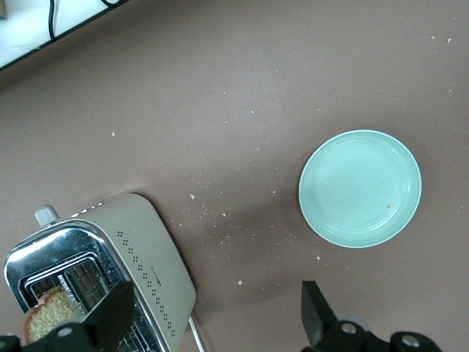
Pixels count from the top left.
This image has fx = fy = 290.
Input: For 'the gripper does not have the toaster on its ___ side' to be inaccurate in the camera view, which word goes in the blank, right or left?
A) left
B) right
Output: A
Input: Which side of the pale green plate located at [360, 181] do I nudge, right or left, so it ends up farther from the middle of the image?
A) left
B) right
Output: A
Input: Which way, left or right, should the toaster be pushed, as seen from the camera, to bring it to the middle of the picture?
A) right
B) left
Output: A
